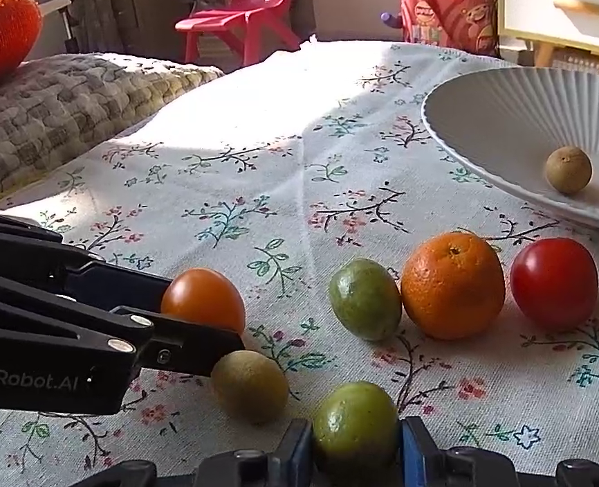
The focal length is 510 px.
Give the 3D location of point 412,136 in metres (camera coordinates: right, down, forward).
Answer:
(0.077, -0.075, 0.349)

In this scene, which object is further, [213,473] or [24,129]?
[24,129]

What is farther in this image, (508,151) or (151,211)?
(151,211)

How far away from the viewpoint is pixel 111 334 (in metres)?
0.14

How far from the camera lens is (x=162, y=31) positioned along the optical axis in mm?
1974

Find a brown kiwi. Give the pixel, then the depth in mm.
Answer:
(249, 386), 165 mm

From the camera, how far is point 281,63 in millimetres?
500

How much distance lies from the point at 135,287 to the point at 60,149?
28.0 cm

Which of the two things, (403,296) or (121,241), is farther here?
(121,241)

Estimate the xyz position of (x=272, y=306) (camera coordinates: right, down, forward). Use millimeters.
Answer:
(-12, 27, 223)

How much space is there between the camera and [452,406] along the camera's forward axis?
0.549 ft

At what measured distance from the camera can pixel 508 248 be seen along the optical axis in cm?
23.3

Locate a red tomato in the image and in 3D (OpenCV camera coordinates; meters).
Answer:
(553, 283), at (0.095, 0.013, 0.177)

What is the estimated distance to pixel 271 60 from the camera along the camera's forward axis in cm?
51.3

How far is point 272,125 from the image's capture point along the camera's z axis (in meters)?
0.39

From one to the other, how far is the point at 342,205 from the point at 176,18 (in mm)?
2000

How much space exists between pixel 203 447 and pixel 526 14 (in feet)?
3.94

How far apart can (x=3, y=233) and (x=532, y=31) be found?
119.6 centimetres

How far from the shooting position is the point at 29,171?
1.286 ft

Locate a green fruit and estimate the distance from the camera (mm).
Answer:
[356, 420], 126 mm
